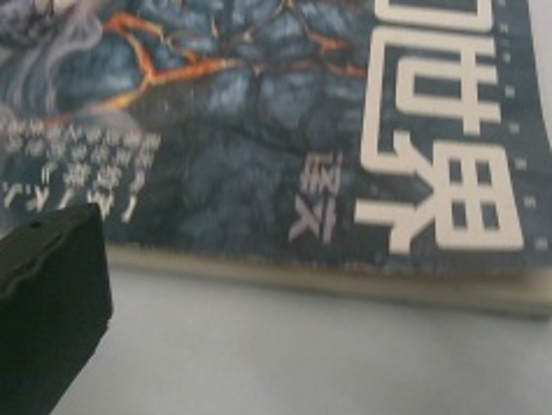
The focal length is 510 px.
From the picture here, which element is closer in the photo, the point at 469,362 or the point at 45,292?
the point at 45,292

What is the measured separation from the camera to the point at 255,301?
135 millimetres

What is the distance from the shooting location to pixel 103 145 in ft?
0.487

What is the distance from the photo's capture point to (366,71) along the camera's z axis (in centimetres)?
15.7

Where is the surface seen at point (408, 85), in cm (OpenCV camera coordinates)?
(4.2, -3.8, 15.4)

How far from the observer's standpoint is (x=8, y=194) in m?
0.142

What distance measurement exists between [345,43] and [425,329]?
0.094 meters

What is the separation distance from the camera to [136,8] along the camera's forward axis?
0.574 feet

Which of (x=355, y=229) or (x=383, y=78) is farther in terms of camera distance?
(x=383, y=78)

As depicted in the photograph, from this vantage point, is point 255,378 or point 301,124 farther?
point 301,124

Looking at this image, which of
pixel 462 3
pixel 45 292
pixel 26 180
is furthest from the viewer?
pixel 462 3

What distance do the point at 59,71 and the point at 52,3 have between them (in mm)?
32

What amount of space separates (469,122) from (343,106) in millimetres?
38

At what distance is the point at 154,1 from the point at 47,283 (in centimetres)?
13.3

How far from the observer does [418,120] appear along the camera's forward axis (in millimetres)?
147

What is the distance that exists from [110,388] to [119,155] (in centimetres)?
6.2

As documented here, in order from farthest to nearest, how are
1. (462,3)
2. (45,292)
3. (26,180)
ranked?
(462,3) > (26,180) > (45,292)

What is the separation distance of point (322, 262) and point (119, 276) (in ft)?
0.186

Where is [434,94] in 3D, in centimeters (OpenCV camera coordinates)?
(4.9, -3.5, 15.2)

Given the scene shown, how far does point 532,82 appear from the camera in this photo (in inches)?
6.00

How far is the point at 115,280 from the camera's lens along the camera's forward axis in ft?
0.460

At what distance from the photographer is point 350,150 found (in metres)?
0.142

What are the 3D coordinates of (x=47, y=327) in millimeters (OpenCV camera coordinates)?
(-31, 16, 72)
